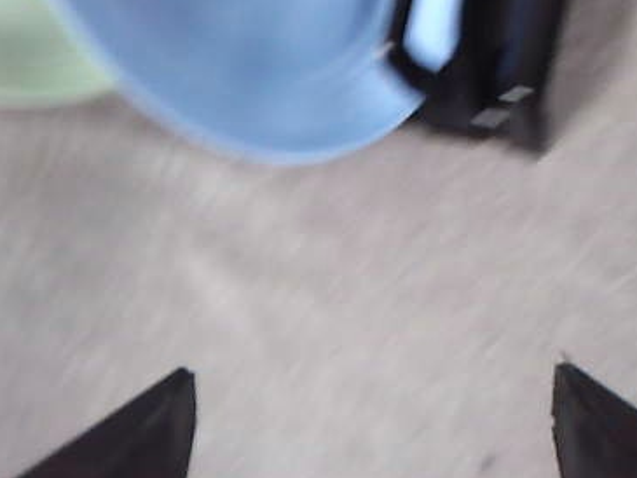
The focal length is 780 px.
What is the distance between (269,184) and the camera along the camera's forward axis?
35.9 centimetres

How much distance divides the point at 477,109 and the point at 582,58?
5.5 cm

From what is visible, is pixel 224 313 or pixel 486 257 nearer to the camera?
pixel 486 257

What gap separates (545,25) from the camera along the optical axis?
0.255 meters

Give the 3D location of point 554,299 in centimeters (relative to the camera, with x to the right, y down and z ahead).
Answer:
(9.5, 2.4, 31.4)

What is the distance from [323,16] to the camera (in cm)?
32.7

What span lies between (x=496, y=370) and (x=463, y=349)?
0.051ft

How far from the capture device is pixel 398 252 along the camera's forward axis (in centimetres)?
33.7

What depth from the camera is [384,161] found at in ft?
1.132

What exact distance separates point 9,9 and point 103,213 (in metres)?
0.099

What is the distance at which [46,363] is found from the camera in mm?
380

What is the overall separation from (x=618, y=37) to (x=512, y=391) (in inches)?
6.04

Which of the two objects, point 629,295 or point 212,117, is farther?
point 629,295

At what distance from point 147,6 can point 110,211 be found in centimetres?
13.5

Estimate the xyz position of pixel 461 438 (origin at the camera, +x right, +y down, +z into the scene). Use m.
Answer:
(0.058, 0.081, 0.319)

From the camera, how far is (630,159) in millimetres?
311

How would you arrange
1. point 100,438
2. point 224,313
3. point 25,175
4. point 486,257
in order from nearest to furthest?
point 100,438, point 486,257, point 224,313, point 25,175

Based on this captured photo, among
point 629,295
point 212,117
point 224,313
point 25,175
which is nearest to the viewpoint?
point 212,117

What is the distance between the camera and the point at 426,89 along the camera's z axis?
0.306 meters

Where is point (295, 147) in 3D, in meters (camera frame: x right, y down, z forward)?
(-0.009, -0.036, 0.304)

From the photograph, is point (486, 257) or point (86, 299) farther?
point (86, 299)

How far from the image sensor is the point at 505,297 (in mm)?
321

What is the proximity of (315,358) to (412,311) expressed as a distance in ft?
0.156
